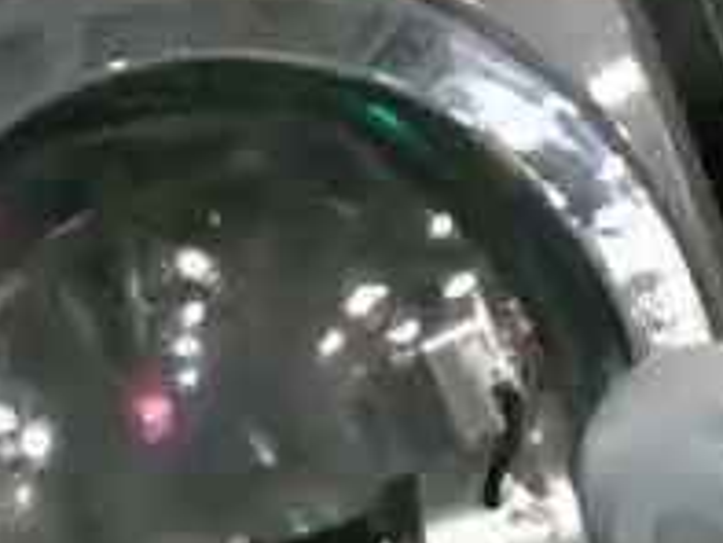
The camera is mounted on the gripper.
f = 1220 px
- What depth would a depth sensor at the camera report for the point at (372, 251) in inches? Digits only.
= 26
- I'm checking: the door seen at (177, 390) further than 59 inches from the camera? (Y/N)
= N
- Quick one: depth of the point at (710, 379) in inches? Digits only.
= 17
